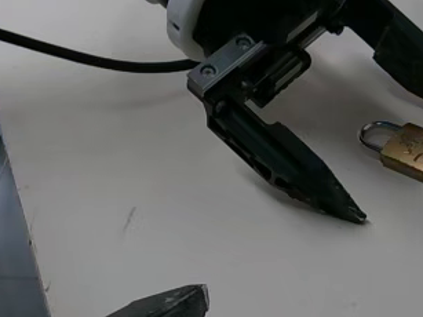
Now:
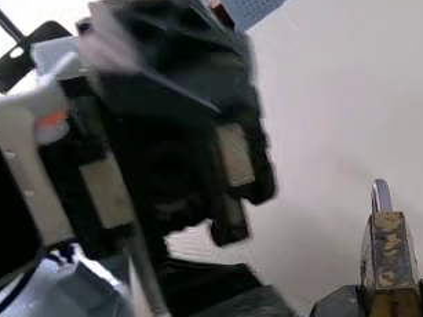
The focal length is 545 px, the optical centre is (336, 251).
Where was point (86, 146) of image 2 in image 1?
out of view
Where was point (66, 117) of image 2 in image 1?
out of view
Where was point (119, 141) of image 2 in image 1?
out of view
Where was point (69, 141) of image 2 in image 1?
out of view
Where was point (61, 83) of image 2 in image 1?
out of view
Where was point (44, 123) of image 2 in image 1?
out of view
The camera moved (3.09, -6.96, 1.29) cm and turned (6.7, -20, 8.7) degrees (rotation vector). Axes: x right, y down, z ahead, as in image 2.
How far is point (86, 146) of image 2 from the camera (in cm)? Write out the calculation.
In image 1: out of view, so can't triangulate
Depth by eye ≈ 13.8 cm
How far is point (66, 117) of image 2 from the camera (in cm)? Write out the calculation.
In image 1: out of view, so can't triangulate
Depth by eye ≈ 14.0 cm
